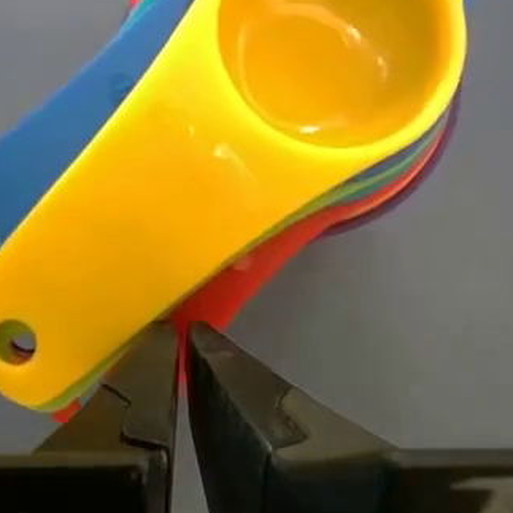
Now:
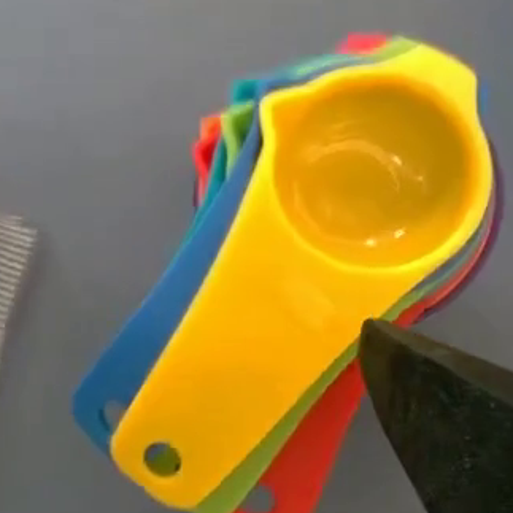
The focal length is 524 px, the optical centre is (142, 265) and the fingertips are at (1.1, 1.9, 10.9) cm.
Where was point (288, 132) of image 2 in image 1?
out of view
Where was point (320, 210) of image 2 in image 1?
[263, 67]
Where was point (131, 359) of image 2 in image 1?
out of view
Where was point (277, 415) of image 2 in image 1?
[162, 304]
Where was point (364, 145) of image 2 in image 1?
[332, 19]
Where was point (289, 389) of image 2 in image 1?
[185, 274]
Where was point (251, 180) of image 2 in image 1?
[194, 1]
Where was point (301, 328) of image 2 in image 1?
[215, 197]
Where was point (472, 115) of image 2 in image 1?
[458, 2]
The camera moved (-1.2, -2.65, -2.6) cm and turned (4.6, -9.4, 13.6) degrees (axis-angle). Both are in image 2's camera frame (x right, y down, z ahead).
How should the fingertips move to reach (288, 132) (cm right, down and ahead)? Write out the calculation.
Same point in image 1: out of view, so can't triangulate
Depth by eye ≈ 13.6 cm
Right of the camera = (x - centre x) * depth / focal length = (288 - 142) * 13.6 / 524 = 3.8 cm
Down from the camera = (y - centre y) * depth / focal length = (132 - 265) * 13.6 / 524 = -3.5 cm
From the fingertips = (right, down, depth) - fingertips = (3.8, -3.5, 13.6) - (1.1, 1.9, 10.9) = (2.7, -5.4, 2.7) cm
Between the fingers? no
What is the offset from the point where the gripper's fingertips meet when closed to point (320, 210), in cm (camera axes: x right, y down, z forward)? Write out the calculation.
Same point in image 1: (263, 67)
Lens distortion: small
Without the rotation = (263, 67) rotated by (-4.6, 9.4, -13.6) degrees = (305, 73)
Shift in y = 73 - 210 = -137 px
Pixels from centre = 73 - 265 = -192 px
Depth = (focal length * move down - pixels from centre * move ahead) / shift = (524 * (-2.65) - (-192) * (-2.6)) / (-137) = (-1388.6 - 499.2) / (-137) = -1887.8 / (-137) = 13.8 cm
Right of the camera = (x - centre x) * depth / focal length = (320 - 142) * 13.8 / 524 = 4.7 cm
Down from the camera = (y - centre y) * depth / focal length = (210 - 265) * 13.8 / 524 = -1.4 cm
From the fingertips = (right, down, depth) - fingertips = (4.7, -1.4, 13.8) - (1.1, 1.9, 10.9) = (3.6, -3.3, 2.9) cm
Between the fingers? no
